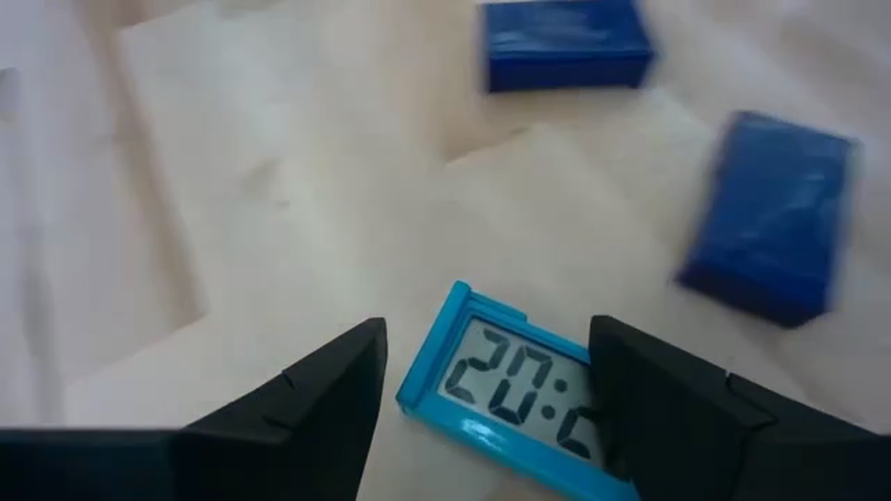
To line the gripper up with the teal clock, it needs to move 0.5 centimetres to the right.
